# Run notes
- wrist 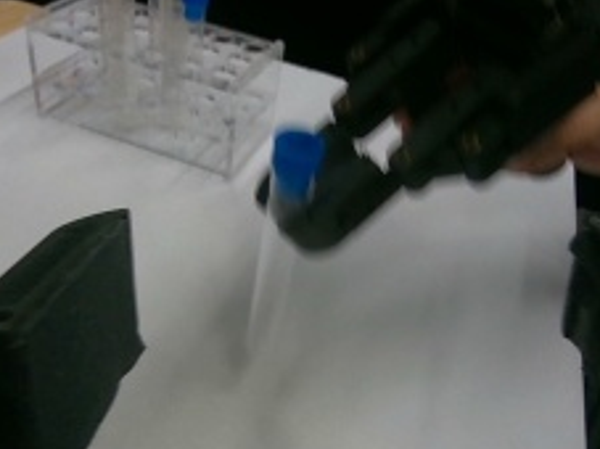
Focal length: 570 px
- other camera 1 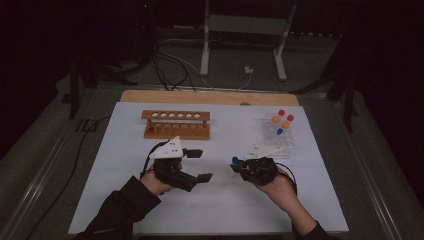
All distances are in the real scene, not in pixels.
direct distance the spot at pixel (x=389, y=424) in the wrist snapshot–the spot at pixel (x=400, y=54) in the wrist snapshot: 16.8 cm
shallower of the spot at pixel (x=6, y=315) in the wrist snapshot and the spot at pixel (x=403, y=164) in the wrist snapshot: The spot at pixel (x=6, y=315) in the wrist snapshot
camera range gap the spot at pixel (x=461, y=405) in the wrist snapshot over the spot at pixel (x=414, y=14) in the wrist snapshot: 6.4 cm
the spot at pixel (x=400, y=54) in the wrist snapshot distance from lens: 21.6 cm
